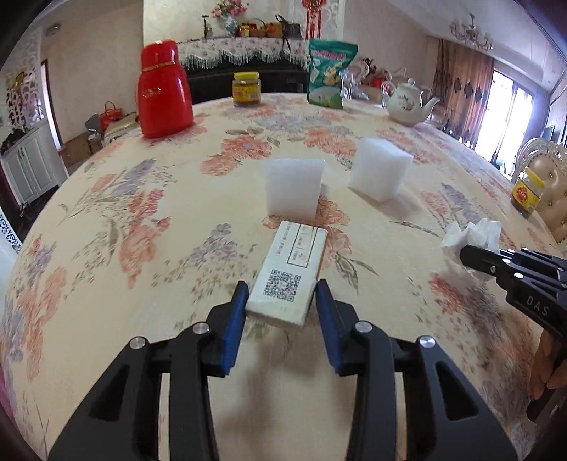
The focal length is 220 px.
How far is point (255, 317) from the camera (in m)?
0.108
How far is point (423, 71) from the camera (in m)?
3.222
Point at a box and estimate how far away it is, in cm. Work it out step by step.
Position in the image: (287, 275)
Edges: (262, 264), (316, 282)
Size in pixels = √((316 − 262)² + (282 − 264)²) = 57 px
Real size ≈ 3.2 cm
Distance from the camera = focal length × real size ÷ size in pixels = 220 × 3.2 ÷ 57 = 12.4 cm
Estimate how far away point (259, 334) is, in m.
0.140
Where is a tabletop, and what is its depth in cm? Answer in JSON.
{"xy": [142, 249], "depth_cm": 18.5}
